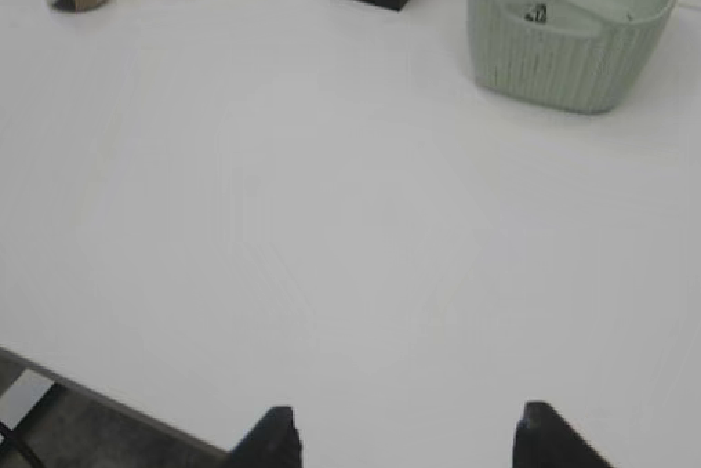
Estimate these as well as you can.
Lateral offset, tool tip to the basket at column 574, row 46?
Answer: 5 in right or so.
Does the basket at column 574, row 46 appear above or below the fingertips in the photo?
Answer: The basket at column 574, row 46 appears above the fingertips in the photo.
